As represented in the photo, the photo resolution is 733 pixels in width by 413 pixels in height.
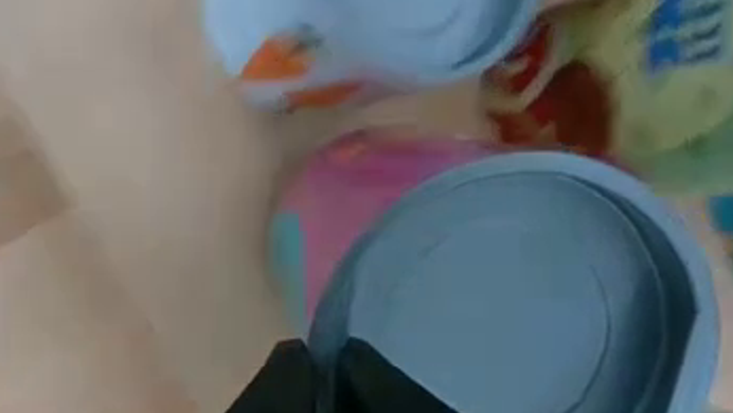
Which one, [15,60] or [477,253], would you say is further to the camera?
[15,60]

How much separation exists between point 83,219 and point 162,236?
2.1 cm

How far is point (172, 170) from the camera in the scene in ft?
0.584

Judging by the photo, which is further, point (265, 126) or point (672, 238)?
point (265, 126)

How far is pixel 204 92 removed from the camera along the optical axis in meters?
0.183

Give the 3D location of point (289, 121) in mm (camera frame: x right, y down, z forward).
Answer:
(-22, -24, 195)

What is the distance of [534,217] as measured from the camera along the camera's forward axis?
0.403 feet

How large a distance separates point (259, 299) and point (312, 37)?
79 mm

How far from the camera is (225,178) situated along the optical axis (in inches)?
7.30

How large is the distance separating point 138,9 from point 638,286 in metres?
0.133

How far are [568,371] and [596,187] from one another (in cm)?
3.3

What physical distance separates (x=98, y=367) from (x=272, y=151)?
172 mm

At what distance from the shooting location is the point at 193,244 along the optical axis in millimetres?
180

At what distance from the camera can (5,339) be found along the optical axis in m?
0.280

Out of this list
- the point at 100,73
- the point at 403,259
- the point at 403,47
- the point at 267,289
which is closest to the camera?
the point at 403,259

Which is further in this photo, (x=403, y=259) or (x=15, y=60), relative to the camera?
(x=15, y=60)

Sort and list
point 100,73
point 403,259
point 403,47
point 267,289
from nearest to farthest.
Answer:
point 403,259 < point 403,47 < point 100,73 < point 267,289

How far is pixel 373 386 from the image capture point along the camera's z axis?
0.087 m

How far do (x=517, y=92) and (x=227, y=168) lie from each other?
3.47 inches

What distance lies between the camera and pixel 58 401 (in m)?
0.291

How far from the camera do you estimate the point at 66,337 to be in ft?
0.965

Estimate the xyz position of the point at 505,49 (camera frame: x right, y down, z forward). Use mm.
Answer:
(28, -33, 154)

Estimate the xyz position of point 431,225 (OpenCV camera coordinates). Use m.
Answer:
(0.010, 0.003, 0.119)
